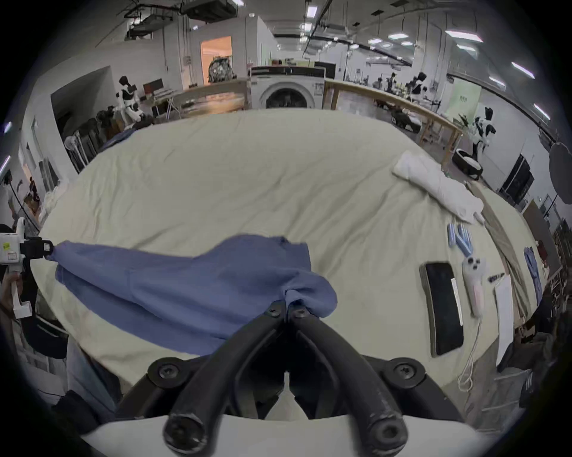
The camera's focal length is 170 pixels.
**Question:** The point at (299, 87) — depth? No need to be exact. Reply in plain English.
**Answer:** About 1030 mm.

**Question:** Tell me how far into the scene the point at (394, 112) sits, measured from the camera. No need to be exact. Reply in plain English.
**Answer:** That's 2777 mm.

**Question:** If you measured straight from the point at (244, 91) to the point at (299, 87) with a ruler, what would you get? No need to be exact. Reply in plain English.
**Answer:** Best guess: 541 mm.

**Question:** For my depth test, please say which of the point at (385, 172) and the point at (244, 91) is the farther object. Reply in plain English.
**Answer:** It's the point at (244, 91).

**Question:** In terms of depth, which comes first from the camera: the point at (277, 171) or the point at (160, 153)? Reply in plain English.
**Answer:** The closer one is the point at (277, 171).

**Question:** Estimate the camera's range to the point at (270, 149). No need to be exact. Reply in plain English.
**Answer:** The point at (270, 149) sits about 439 mm away.

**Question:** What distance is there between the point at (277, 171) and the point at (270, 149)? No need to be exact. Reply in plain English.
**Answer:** I'd say 115 mm.

